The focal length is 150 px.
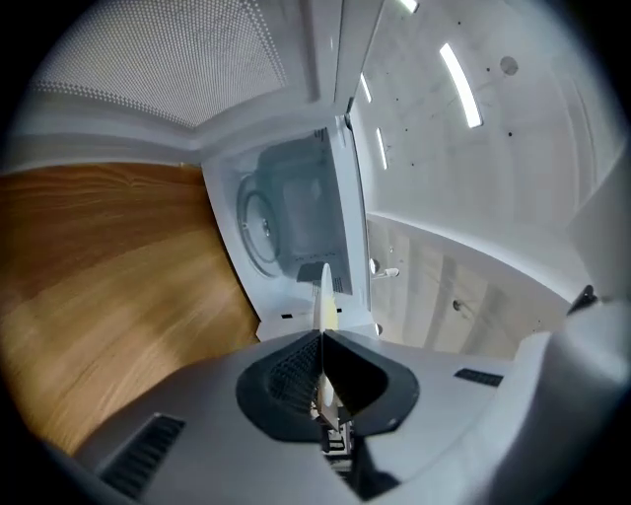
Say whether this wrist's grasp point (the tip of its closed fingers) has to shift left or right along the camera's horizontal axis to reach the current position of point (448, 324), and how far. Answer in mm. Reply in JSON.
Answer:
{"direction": "right", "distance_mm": 3322}

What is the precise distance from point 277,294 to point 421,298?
17.097 feet

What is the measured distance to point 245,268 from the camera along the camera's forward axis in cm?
27.0

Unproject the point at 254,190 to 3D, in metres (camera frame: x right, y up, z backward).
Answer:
(-0.153, 0.161, -0.328)

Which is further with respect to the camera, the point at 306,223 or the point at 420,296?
the point at 420,296

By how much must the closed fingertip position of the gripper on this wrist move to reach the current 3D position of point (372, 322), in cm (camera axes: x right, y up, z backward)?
(9.6, -7.1, -15.4)

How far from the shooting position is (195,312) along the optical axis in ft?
0.592

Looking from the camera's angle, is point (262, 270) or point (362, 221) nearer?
point (362, 221)

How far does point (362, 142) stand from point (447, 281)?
4950mm

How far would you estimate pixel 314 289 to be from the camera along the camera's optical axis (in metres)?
0.329

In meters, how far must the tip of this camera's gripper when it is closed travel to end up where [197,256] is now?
0.231

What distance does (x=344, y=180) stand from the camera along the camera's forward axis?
7.35 inches

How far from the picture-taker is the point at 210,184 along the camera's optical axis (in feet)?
0.680

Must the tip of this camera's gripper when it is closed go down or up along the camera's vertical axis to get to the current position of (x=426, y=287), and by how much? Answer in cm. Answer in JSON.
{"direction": "down", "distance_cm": 84.9}

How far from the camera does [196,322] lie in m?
0.177

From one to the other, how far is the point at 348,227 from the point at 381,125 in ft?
20.032

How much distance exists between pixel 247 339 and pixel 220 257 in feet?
0.585

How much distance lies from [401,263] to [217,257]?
5871 mm

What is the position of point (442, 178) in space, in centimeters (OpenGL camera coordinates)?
(272.7, 174.6, -249.8)

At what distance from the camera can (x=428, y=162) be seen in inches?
108.58

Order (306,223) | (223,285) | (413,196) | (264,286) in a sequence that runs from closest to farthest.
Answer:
1. (223,285)
2. (264,286)
3. (306,223)
4. (413,196)

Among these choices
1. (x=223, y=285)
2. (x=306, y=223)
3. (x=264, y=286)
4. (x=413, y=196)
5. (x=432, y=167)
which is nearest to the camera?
(x=223, y=285)

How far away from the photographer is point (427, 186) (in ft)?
10.036

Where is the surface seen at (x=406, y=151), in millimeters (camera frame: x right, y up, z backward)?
(2528, 3030, -3375)

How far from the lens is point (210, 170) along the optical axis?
19.8 cm

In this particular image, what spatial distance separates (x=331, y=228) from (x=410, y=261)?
5.049 m

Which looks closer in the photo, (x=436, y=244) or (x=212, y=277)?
(x=212, y=277)
